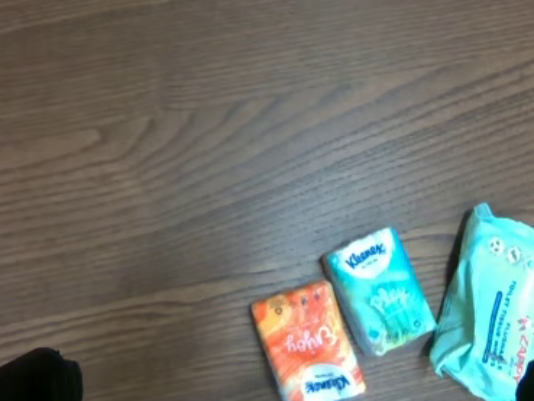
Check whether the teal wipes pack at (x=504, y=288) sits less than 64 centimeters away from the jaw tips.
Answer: Yes
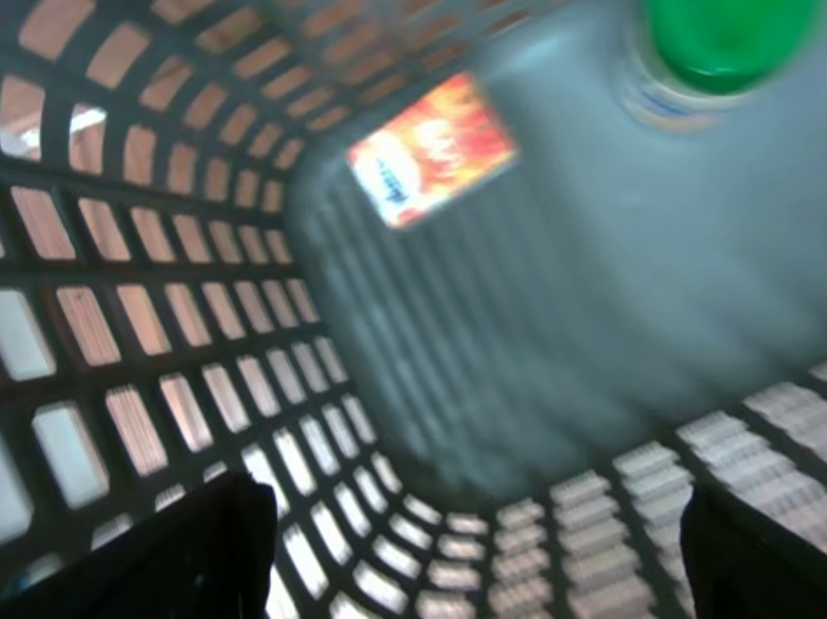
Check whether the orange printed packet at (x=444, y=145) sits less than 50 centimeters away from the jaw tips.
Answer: Yes
